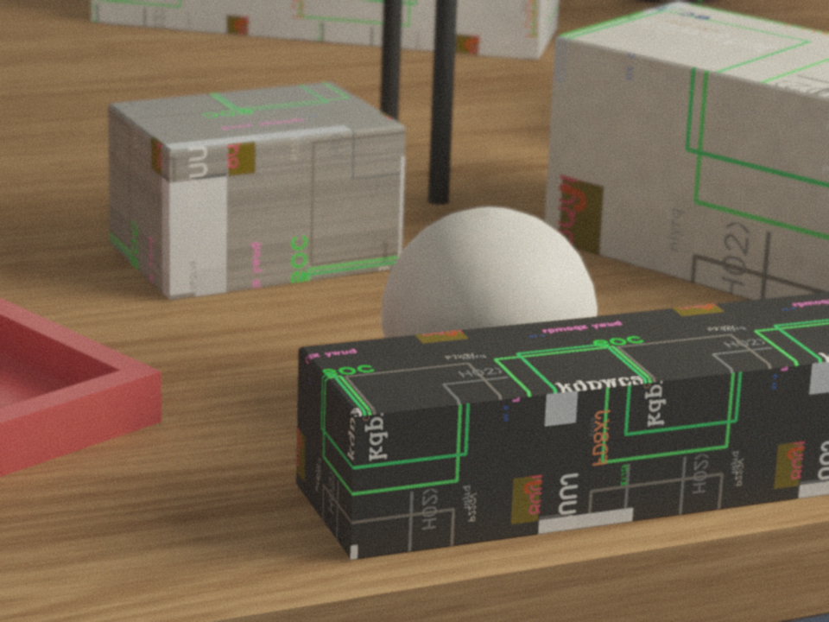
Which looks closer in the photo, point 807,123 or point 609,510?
point 609,510

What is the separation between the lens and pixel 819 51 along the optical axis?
721 mm

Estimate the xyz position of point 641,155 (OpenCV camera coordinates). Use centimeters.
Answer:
(7.1, -4.8, 71.8)

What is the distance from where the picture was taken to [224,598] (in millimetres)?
517

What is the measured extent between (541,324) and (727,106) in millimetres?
147

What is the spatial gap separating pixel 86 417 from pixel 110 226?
153 mm

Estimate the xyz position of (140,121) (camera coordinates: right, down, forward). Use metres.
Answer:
(-0.083, -0.057, 0.698)

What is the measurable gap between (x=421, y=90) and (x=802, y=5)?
0.246 m

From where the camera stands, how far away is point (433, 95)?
77.0 centimetres

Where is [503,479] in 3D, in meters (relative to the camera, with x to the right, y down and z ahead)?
(0.021, 0.039, 0.541)

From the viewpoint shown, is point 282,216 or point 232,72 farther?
point 232,72

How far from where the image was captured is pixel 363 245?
712mm

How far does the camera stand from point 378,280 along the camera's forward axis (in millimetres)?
712

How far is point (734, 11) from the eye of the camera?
106.1cm

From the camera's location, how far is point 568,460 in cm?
54.6

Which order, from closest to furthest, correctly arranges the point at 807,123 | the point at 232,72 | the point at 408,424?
the point at 408,424 → the point at 807,123 → the point at 232,72

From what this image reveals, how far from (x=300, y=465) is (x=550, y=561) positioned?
0.068 metres

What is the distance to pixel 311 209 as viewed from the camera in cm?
69.9

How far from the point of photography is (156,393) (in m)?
0.602

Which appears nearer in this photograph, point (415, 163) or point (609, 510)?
point (609, 510)

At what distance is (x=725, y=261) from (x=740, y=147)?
3.7 cm

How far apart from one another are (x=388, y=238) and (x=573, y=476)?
0.602ft

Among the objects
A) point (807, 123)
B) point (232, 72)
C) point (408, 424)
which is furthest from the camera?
point (232, 72)
